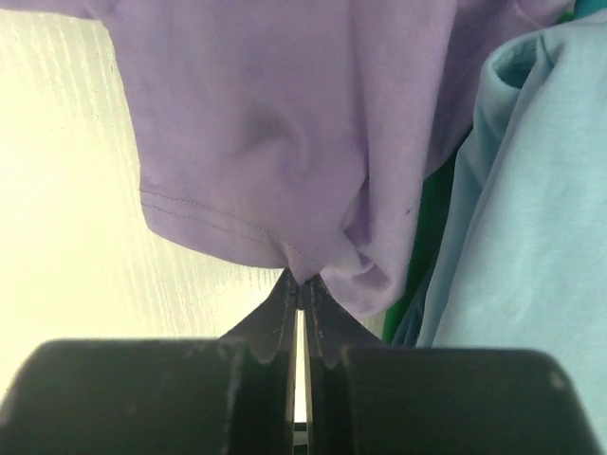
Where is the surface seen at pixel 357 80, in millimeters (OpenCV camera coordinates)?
(18, -53, 133)

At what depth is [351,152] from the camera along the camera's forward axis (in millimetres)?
145

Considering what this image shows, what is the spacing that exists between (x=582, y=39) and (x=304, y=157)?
0.091 metres

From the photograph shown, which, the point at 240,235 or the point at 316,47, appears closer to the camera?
the point at 316,47

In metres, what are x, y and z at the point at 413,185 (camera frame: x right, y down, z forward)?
(0.040, -0.017, 0.139)

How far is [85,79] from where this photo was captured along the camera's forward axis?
161 millimetres

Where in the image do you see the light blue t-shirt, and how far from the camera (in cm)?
(531, 190), 10.8 cm

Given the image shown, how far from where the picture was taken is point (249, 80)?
0.463 ft

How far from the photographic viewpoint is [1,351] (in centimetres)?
22.7

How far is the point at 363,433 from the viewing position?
3.0cm

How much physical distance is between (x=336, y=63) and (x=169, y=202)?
0.095 meters

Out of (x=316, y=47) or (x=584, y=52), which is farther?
(x=316, y=47)

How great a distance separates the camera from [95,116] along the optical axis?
169mm

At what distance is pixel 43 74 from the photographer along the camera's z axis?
15.9 cm

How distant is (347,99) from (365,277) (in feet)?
0.249

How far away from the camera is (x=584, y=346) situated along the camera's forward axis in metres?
0.133

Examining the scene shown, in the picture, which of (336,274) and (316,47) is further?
(336,274)

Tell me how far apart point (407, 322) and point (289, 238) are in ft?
0.232
